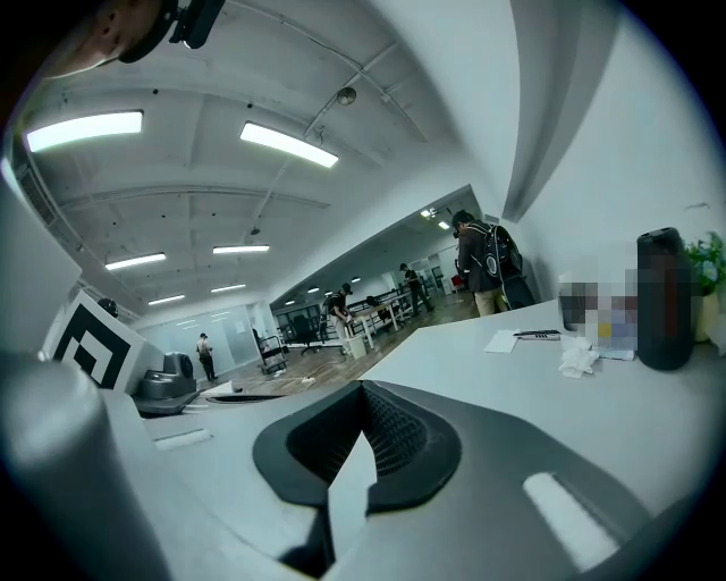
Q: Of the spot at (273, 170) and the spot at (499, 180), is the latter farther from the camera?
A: No.
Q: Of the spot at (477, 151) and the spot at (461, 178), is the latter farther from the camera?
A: Yes.
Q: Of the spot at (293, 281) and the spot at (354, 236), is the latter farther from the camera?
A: No.
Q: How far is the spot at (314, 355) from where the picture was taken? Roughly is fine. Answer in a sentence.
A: The spot at (314, 355) sits 392cm from the camera.
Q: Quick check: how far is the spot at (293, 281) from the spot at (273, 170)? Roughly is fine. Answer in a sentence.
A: The estimated distance from the spot at (273, 170) to the spot at (293, 281) is 331cm.
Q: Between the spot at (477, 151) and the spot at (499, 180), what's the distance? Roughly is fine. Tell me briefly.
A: Straight-line distance, the spot at (477, 151) to the spot at (499, 180): 53cm.
